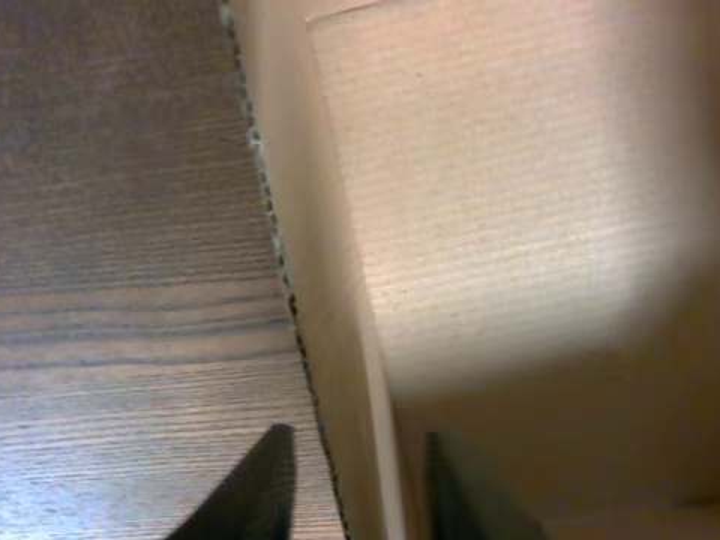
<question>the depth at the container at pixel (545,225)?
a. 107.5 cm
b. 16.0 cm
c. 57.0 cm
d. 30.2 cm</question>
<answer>b. 16.0 cm</answer>
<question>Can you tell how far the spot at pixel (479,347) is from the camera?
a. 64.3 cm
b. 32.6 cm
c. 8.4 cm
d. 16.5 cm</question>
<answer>d. 16.5 cm</answer>
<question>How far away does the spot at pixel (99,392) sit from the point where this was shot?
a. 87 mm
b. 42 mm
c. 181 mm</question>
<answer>c. 181 mm</answer>
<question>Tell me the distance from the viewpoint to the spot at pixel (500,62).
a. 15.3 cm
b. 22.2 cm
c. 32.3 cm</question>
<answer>a. 15.3 cm</answer>
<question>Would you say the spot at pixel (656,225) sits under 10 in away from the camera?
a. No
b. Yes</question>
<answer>b. Yes</answer>
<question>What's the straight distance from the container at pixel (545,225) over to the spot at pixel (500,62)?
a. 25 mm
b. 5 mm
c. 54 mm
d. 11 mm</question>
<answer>c. 54 mm</answer>
